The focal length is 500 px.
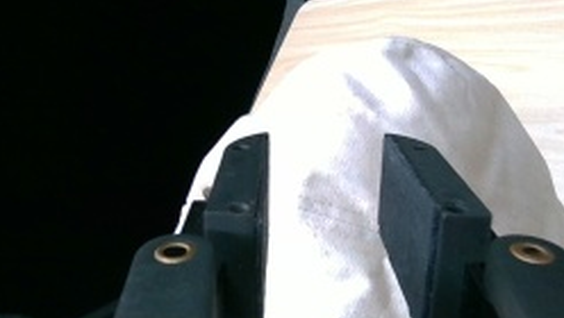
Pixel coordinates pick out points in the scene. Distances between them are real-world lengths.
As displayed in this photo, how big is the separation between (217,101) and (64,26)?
1.511 feet

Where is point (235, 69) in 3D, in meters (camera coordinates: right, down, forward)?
(-0.136, -0.265, 1.447)

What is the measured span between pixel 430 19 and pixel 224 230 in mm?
486

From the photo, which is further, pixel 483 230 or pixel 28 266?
pixel 28 266

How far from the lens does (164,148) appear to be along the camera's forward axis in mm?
1313

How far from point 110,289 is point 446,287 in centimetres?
130.4

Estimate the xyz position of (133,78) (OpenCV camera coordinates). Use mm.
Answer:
(-369, -201, 1221)

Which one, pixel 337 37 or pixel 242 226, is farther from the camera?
pixel 337 37

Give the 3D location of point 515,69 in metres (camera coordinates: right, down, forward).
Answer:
(0.199, -0.077, 0.417)

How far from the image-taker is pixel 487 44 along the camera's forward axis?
44.6 cm

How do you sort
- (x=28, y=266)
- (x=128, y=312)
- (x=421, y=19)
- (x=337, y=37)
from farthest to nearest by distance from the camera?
(x=28, y=266)
(x=337, y=37)
(x=421, y=19)
(x=128, y=312)

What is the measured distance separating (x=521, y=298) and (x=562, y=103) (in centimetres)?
37.2

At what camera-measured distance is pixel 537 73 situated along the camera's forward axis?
1.320 feet

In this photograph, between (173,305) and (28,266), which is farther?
(28,266)

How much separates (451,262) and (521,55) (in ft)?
1.31

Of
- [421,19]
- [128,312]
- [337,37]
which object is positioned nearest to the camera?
[128,312]

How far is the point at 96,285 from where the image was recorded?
123.1cm

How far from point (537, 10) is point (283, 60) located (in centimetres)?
31.5

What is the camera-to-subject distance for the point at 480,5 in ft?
1.54

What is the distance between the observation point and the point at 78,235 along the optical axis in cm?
118.2

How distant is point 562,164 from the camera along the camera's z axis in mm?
359

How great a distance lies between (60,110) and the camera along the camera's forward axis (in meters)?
1.11

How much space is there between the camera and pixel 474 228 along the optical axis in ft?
0.24
